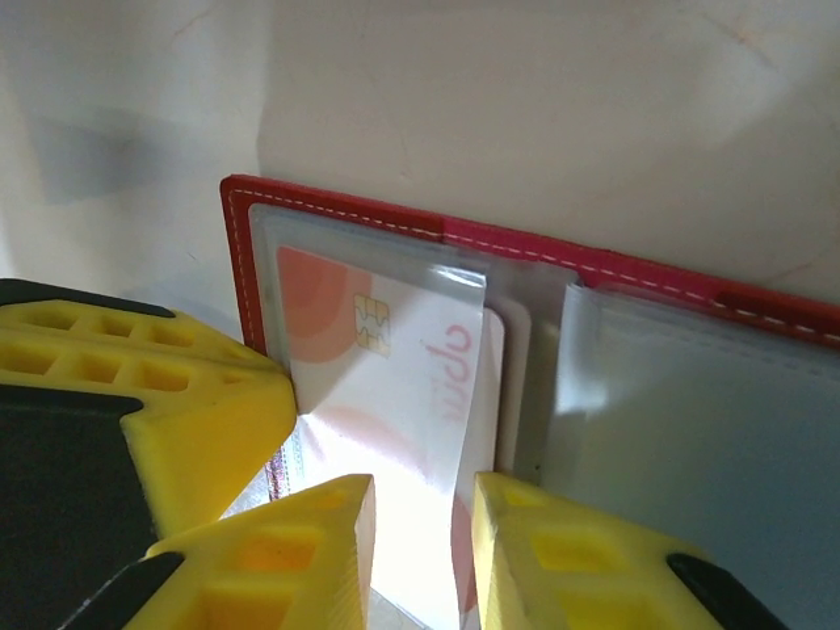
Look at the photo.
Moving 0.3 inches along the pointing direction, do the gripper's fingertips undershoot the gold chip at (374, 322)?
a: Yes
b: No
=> a
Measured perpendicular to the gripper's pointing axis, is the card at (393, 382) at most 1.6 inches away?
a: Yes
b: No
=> a
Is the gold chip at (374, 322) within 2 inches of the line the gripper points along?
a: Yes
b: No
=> a
